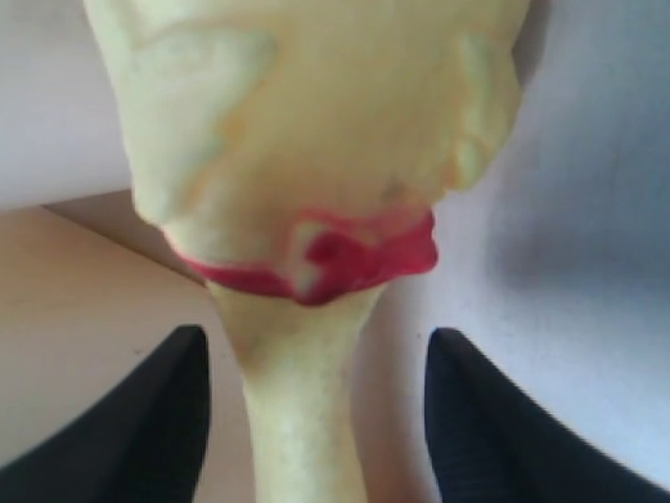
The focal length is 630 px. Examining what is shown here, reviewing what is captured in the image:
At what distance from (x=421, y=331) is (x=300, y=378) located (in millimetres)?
44

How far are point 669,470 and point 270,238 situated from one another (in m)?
0.084

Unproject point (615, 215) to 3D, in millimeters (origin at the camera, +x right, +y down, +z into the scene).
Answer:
(50, -7, 116)

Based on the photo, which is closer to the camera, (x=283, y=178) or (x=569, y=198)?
(x=283, y=178)

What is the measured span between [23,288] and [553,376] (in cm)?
12.6

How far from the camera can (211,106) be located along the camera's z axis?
79mm

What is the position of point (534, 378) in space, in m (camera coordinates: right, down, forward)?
(0.040, 0.025, 0.132)

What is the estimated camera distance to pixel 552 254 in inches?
4.93

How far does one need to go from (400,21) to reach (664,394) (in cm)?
8.1

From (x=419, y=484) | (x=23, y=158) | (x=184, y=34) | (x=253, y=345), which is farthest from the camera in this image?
(x=419, y=484)

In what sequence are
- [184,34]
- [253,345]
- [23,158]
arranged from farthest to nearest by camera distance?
[23,158]
[253,345]
[184,34]

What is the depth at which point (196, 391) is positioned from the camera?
0.357 ft

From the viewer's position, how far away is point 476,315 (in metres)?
0.139

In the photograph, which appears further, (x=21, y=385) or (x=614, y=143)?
(x=21, y=385)

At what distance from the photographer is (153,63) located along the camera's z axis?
77 millimetres

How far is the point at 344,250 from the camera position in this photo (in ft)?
0.293

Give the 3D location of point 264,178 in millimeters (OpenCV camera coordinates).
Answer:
(-10, -10, 84)

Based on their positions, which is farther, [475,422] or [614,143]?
[614,143]

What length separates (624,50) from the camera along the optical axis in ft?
0.363

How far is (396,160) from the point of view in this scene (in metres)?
0.091

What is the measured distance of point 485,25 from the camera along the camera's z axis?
9.1 centimetres

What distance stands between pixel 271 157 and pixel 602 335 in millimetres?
74

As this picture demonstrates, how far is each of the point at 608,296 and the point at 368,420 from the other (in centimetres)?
7.1
